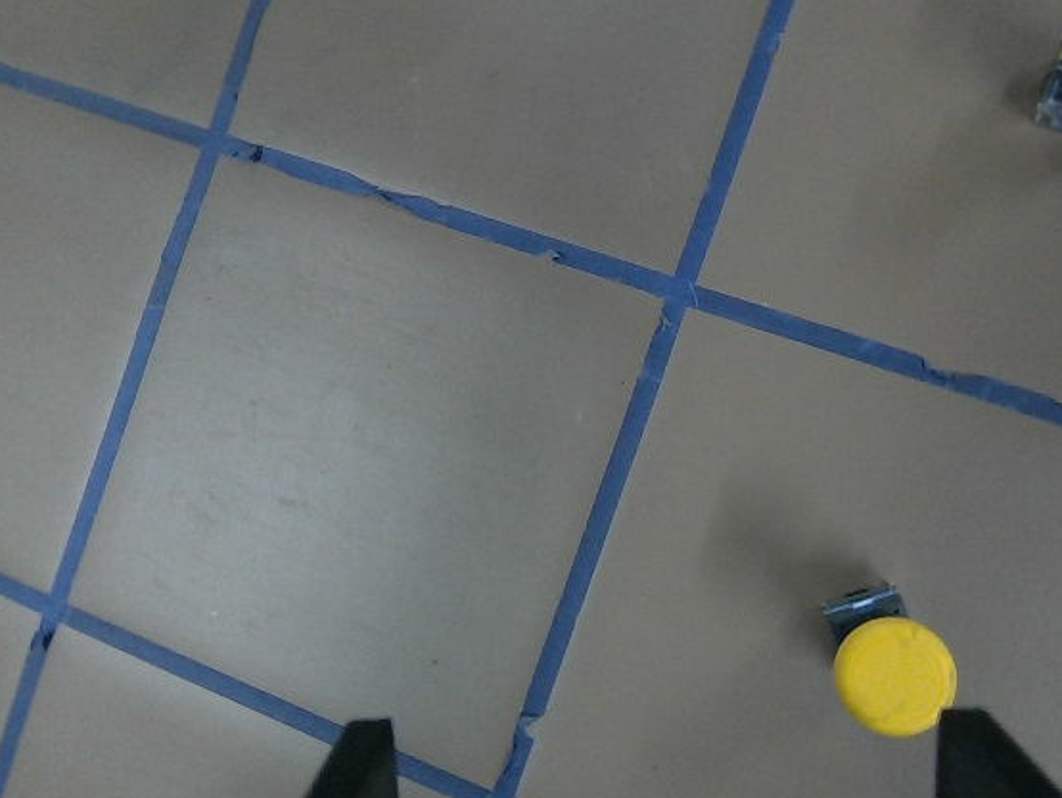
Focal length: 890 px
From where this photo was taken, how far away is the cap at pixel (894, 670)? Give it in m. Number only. 0.292
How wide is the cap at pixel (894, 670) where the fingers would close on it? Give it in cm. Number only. 3.8
